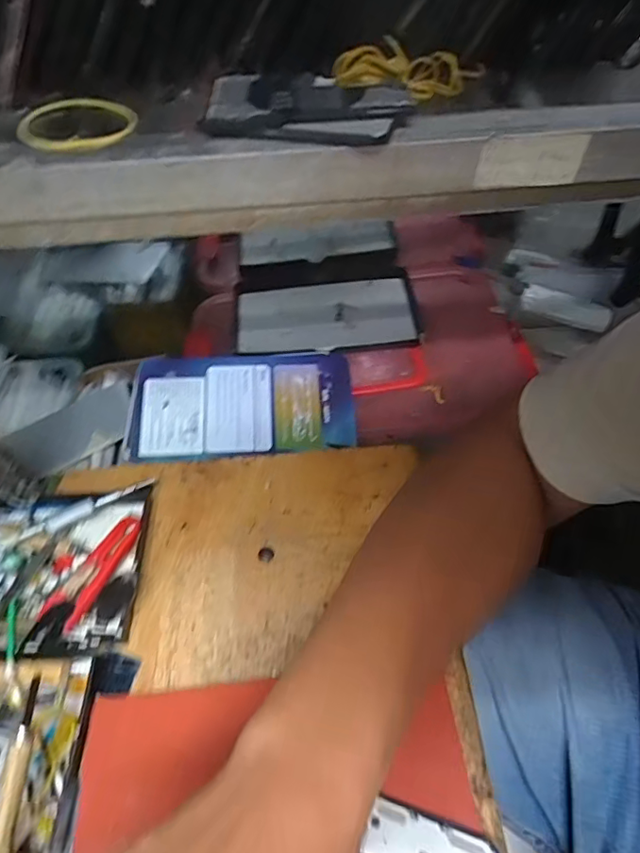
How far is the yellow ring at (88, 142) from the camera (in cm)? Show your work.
Endpoints: (17, 125), (137, 124)
Actual size ≈ 5.8 cm
Apparent size = √((137 - 17)² + (125 - 124)²) = 120 px
Focal length ≈ 540 px
Distance = focal length × actual size / apparent size = 540 × 5.8 / 120 = 26.1 cm
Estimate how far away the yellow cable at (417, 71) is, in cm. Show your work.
Endpoints: (341, 53), (475, 80)
Actual size ≈ 6.7 cm
Apparent size = √((475 - 341)² + (80 - 53)²) = 137 px
Distance = focal length × actual size / apparent size = 540 × 6.7 / 137 = 26.4 cm
